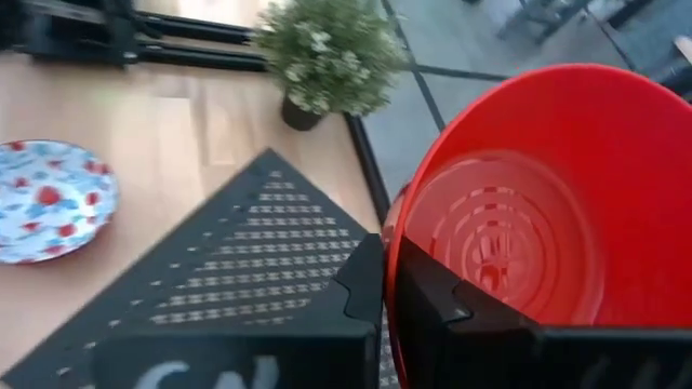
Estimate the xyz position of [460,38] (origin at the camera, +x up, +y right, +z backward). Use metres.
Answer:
(1.214, 0.898, -2.709)

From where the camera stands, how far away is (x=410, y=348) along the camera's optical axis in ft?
0.258

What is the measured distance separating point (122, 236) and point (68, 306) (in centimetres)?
8.1

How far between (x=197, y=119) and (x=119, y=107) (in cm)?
9.1

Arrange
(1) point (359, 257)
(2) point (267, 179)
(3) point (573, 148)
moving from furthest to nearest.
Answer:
(2) point (267, 179), (3) point (573, 148), (1) point (359, 257)

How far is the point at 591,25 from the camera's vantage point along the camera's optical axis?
3.333 m

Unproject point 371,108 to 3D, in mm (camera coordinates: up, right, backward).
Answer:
(101, 32, -413)

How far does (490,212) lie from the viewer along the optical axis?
14.4 centimetres

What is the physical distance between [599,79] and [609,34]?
4200 millimetres

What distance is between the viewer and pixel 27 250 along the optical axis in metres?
0.322

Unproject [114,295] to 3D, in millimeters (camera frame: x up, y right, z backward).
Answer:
(-65, -149, -225)

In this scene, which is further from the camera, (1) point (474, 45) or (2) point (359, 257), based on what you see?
(1) point (474, 45)

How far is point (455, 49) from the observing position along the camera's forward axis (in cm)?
261.0

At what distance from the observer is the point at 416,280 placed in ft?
0.239

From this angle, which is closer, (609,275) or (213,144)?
(609,275)

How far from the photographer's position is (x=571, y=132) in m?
0.137

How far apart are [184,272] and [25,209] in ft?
0.717

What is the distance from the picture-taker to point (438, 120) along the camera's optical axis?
6.962 ft

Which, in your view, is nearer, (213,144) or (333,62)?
(333,62)

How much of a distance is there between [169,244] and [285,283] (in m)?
0.091

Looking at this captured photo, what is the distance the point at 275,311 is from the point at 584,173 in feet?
0.719

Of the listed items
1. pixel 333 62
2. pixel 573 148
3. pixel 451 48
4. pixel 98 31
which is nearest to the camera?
pixel 573 148

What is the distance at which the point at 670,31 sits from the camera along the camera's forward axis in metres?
2.740
